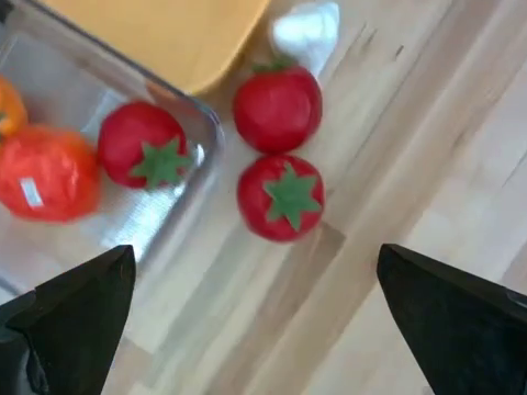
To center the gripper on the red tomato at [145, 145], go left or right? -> left
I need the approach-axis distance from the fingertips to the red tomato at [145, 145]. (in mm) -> ~141 millimetres
